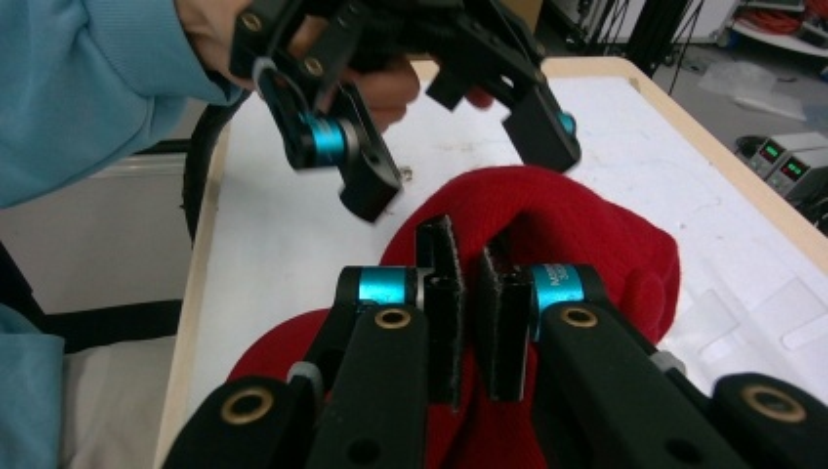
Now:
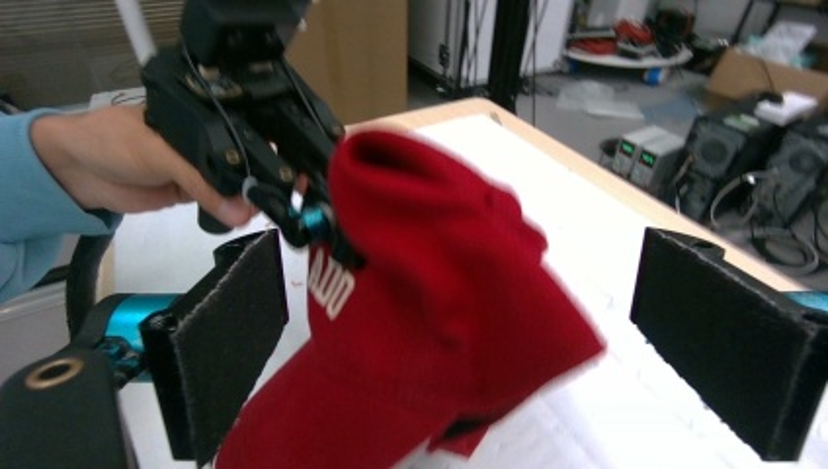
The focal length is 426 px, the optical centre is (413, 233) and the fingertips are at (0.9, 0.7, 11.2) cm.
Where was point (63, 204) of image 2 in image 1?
[191, 64]
